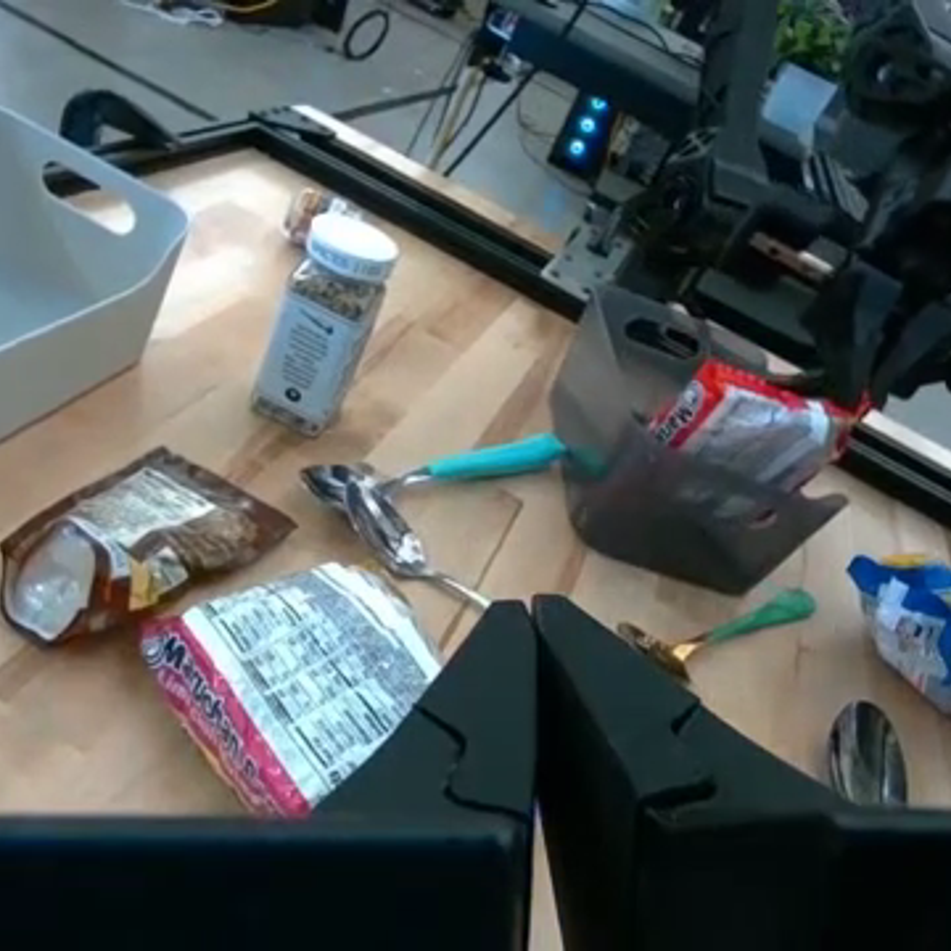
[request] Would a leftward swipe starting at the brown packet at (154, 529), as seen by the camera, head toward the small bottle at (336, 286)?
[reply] No.
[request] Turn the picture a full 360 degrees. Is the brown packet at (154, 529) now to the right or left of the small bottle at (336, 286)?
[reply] Left.
